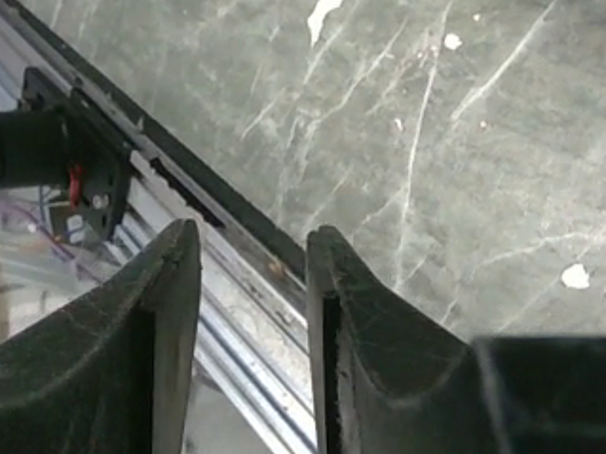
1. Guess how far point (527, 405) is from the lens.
Roughly 3.5 cm.
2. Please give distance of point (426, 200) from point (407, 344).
Best guess: 25.2 cm.
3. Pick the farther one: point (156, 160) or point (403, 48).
Point (156, 160).
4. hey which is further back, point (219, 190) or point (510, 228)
I think point (219, 190).
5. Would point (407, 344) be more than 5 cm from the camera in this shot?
yes
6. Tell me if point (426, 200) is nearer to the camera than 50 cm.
yes
